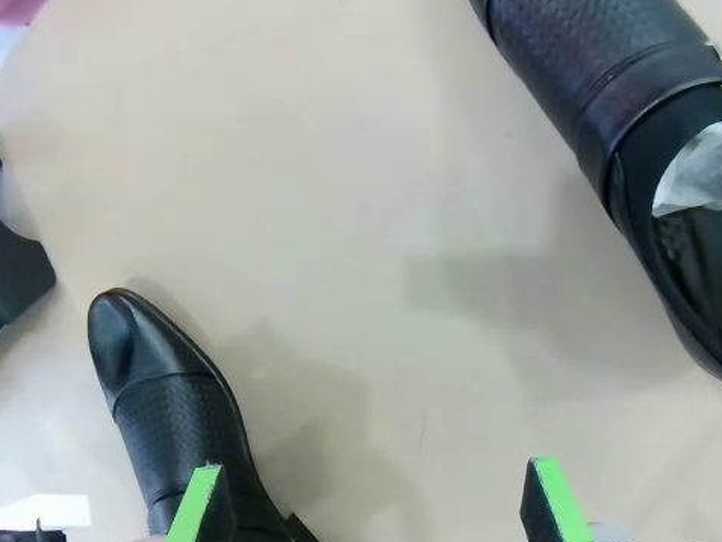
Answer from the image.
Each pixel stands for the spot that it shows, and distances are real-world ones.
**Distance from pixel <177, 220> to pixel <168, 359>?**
Roughly 9 cm in a straight line.

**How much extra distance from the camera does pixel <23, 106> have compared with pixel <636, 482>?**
Roughly 10 cm farther from the camera.

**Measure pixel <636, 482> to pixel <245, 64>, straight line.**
It's about 34 cm.

